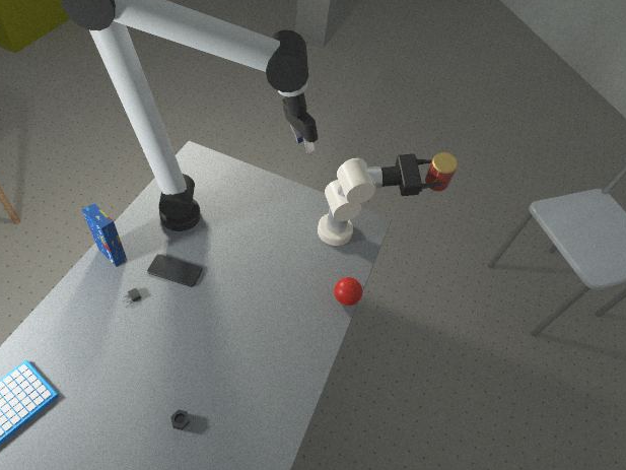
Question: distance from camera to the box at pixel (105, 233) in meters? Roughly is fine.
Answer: 1.2

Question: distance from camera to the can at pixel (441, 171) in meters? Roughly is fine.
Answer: 1.4

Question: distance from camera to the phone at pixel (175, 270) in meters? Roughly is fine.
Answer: 1.4

